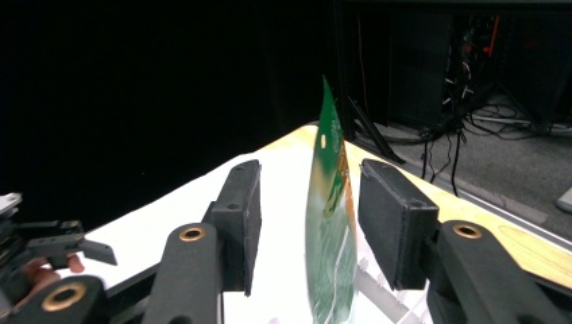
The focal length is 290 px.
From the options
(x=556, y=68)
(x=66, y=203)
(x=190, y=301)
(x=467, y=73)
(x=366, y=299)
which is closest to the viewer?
(x=190, y=301)

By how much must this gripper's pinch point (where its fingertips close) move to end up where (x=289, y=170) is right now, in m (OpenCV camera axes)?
(-0.002, 0.009, 0.405)

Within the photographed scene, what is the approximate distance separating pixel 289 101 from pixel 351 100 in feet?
1.093

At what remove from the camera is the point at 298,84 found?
1471 mm

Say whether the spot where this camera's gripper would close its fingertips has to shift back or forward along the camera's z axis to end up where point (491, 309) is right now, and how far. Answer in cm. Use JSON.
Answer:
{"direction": "back", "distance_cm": 6.6}

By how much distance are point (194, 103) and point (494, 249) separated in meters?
1.286

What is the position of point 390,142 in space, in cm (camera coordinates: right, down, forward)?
(60.0, -11.0, 167.6)

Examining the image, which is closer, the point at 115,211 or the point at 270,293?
the point at 270,293

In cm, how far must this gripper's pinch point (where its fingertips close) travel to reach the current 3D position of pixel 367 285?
25.7

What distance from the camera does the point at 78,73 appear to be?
0.981 m

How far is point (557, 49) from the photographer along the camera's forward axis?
4.348 feet

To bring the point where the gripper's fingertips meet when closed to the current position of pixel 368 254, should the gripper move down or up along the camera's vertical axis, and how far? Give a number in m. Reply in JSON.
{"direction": "down", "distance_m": 0.094}

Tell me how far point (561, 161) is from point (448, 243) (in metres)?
1.780

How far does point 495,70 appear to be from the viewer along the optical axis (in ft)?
5.950

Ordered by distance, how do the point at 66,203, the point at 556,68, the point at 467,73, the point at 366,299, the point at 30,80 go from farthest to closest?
the point at 467,73 → the point at 556,68 → the point at 66,203 → the point at 30,80 → the point at 366,299

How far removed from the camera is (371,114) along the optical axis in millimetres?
1742

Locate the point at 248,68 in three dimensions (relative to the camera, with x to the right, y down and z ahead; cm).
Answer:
(-16.2, -41.3, 129.4)

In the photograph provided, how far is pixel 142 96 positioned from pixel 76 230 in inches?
36.29

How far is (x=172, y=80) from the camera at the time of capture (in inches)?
45.34

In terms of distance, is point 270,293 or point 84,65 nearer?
point 270,293

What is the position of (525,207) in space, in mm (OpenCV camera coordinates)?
(973, 185, 1180)

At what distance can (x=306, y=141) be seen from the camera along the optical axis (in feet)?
1.921

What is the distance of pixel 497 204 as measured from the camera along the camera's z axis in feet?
3.971

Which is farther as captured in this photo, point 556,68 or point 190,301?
point 556,68

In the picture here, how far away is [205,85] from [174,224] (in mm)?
897

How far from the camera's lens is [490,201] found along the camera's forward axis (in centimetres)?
122.8

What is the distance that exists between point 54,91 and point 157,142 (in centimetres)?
38.4
